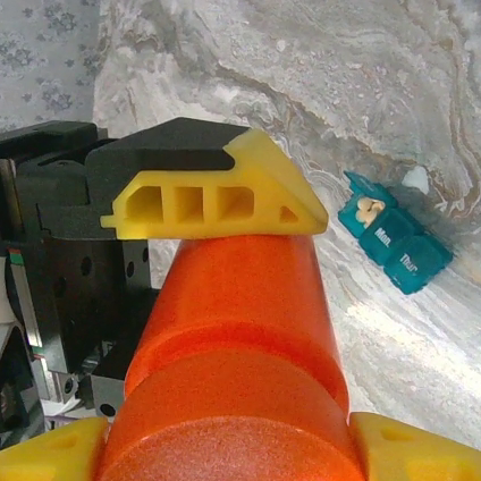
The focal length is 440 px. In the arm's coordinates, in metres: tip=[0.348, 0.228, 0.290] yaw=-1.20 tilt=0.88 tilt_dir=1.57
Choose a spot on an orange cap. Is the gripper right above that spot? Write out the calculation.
Orange cap: at (231, 477)
Where the gripper would land: (226, 440)
Error right in the picture ≈ 0.016 m
Error up in the picture ≈ 0.006 m, after correcting for the viewing angle (in raw pixels, the point is below the landing spot)
Picture right, in the arm's axes = (cos(yaw), sin(yaw)) = (cos(-1.20), sin(-1.20)) = (0.362, -0.932)
Picture up, in the arm's axes = (-sin(yaw), cos(yaw)) = (0.932, 0.362)
Move = error right × picture right + error up × picture up = 0.016 × (0.362, -0.932) + 0.006 × (0.932, 0.362) = (0.011, -0.013) m
New position = tip + move = (0.348, 0.228) + (0.011, -0.013) = (0.359, 0.215) m
Distance to move = √(0.011² + (-0.013)²) = 0.017 m
Lined up (within 0.02 m)? 0.017 < 0.02, so yes
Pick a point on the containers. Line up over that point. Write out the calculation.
Containers: at (399, 236)
Where the gripper would land: (226, 440)
Error right in the picture ≈ -0.088 m, after correcting for the viewing angle (in raw pixels, the point is right of the landing spot)
Error up in the picture ≈ 0.024 m
Picture right, in the arm's axes = (cos(yaw), sin(yaw)) = (cos(-1.20), sin(-1.20)) = (0.362, -0.932)
Picture up, in the arm's axes = (-sin(yaw), cos(yaw)) = (0.932, 0.362)
Move = error right × picture right + error up × picture up = -0.088 × (0.362, -0.932) + 0.024 × (0.932, 0.362) = (-0.009, 0.091) m
New position = tip + move = (0.348, 0.228) + (-0.009, 0.091) = (0.339, 0.319) m
Distance to move = √((-0.009)² + 0.091²) = 0.091 m
Lined up already (within 0.02 m)? 0.091 ≥ 0.02, so no
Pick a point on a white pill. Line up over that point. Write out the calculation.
White pill: at (369, 211)
Where the gripper would land: (226, 440)
Error right in the picture ≈ -0.114 m, after correcting for the viewing angle (in raw pixels, the point is right of the landing spot)
Error up in the picture ≈ 0.041 m
Picture right, in the arm's axes = (cos(yaw), sin(yaw)) = (cos(-1.20), sin(-1.20)) = (0.362, -0.932)
Picture up, in the arm's axes = (-sin(yaw), cos(yaw)) = (0.932, 0.362)
Move = error right × picture right + error up × picture up = -0.114 × (0.362, -0.932) + 0.041 × (0.932, 0.362) = (-0.003, 0.121) m
New position = tip + move = (0.348, 0.228) + (-0.003, 0.121) = (0.345, 0.349) m
Distance to move = √((-0.003)² + 0.121²) = 0.121 m
Lined up already (within 0.02 m)? 0.121 ≥ 0.02, so no
